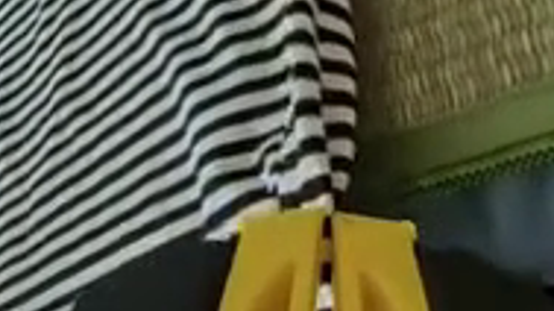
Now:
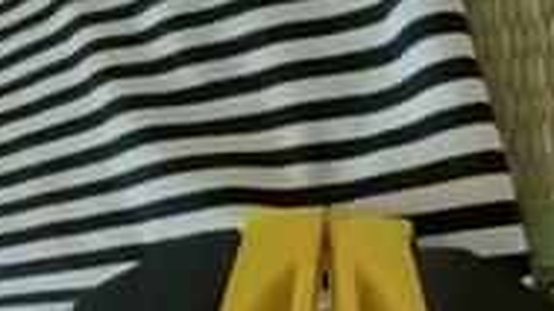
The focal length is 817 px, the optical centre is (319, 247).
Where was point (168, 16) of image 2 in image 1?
[225, 33]
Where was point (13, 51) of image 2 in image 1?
[118, 88]
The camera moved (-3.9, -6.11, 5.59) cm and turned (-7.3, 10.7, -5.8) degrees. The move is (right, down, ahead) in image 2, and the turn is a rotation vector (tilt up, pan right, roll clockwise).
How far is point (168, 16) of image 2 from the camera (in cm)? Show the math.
In image 1: (225, 33)
Lens distortion: too large to triangulate
Estimated depth ≈ 23.8 cm
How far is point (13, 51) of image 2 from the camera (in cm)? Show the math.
In image 1: (118, 88)
Lens distortion: too large to triangulate
Estimated depth ≈ 28.4 cm
